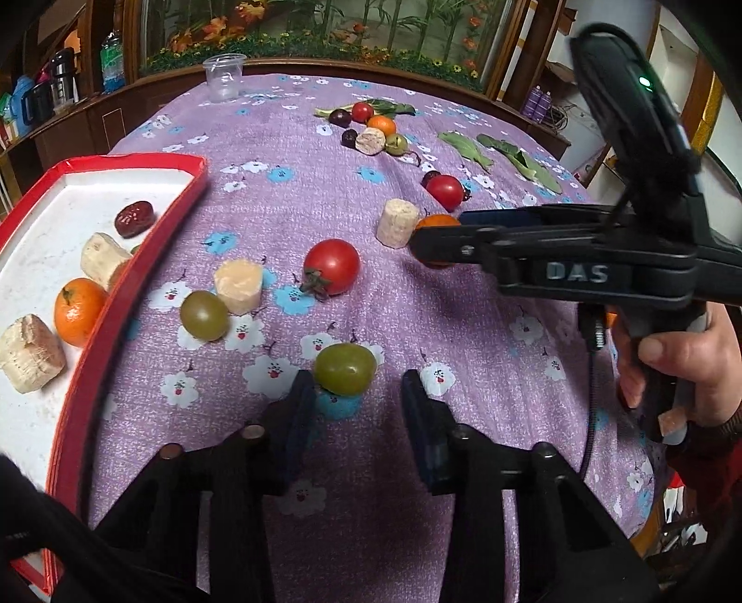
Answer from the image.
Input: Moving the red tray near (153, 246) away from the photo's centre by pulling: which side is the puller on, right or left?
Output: left
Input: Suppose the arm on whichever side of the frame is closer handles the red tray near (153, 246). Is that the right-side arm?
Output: no
